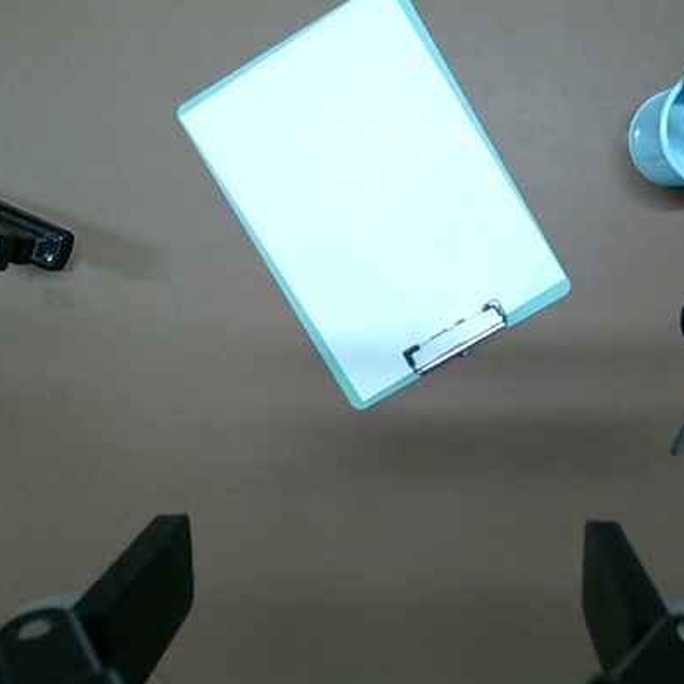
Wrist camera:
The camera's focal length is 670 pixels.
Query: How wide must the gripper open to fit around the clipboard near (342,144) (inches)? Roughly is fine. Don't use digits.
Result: nine inches
